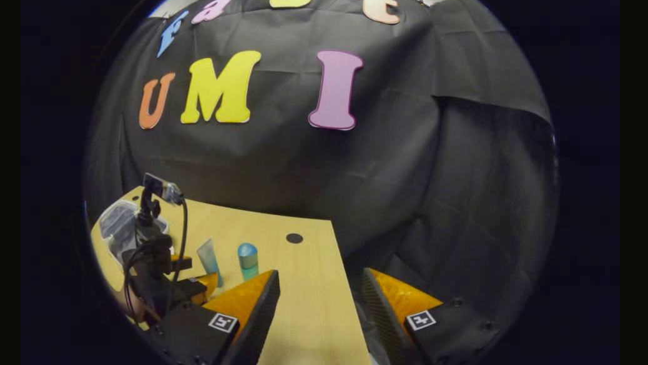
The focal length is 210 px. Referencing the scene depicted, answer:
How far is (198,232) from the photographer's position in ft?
1.891

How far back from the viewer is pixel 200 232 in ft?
1.896

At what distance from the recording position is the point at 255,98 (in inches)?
26.30

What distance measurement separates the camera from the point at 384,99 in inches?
28.31

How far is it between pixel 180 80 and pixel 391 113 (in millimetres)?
906

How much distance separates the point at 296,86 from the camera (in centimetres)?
66.2

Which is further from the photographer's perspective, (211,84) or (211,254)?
(211,84)

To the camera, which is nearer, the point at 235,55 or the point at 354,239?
the point at 235,55

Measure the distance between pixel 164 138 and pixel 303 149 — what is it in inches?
25.28

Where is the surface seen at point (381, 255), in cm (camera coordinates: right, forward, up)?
(29.2, 94.0, -41.1)

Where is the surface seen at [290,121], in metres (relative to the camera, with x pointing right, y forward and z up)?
(-0.117, 0.701, 0.250)

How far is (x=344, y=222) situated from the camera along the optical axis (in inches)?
33.61

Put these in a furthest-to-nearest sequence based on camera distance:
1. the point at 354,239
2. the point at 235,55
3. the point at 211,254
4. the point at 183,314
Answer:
the point at 354,239 → the point at 235,55 → the point at 211,254 → the point at 183,314

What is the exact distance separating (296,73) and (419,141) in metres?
0.566

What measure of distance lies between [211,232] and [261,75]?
2.164 feet

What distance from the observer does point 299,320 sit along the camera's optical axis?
337mm

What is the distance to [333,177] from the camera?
78.8 cm

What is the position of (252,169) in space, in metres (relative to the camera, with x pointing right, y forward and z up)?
(-0.272, 0.750, 0.060)

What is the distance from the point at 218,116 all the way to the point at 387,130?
65.5cm

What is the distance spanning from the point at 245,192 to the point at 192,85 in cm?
57.5

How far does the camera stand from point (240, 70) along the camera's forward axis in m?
0.630

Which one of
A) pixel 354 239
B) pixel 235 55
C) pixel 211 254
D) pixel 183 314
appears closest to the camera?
pixel 183 314
